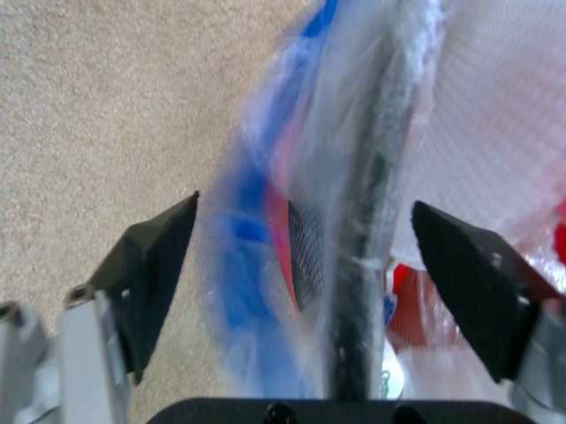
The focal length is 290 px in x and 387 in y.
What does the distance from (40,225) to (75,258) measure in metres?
0.034

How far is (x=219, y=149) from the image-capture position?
288 mm

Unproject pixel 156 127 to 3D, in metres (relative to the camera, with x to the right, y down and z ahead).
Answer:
(-0.119, -0.059, 0.271)

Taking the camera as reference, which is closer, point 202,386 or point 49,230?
point 49,230

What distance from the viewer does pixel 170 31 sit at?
0.880 ft

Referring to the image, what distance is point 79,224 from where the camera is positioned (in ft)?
0.849

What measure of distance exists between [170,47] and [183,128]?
0.057 m

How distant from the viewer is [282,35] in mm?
298

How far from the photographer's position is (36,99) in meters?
0.243

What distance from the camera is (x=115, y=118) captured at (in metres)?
0.260

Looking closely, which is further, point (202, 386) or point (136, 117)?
point (202, 386)

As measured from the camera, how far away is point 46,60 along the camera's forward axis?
0.243m

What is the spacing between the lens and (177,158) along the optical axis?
0.912 ft

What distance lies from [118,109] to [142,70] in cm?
3.5

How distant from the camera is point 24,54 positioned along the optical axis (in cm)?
23.8

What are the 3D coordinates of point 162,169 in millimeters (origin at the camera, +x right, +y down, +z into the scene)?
(-115, -29, 275)

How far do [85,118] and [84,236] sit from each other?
0.080m

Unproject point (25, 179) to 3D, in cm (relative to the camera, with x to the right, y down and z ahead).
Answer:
(-22.1, -2.0, 24.5)

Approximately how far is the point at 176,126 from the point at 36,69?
11.5 centimetres

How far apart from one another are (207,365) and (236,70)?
23.1 centimetres

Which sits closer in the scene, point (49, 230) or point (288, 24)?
point (49, 230)
